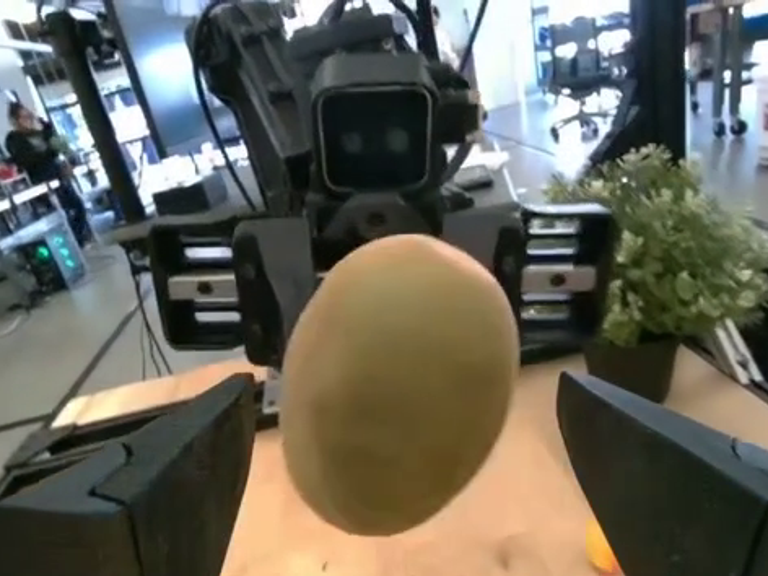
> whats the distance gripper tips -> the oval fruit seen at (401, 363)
About 0.9 cm
